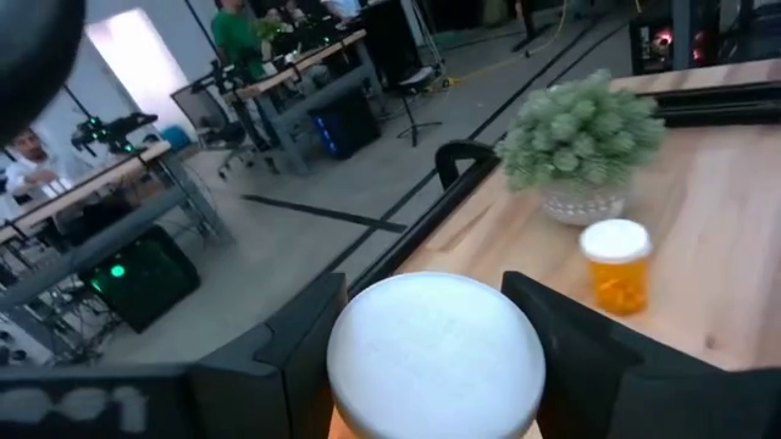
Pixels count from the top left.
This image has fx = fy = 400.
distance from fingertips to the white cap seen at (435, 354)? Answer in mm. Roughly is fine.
31
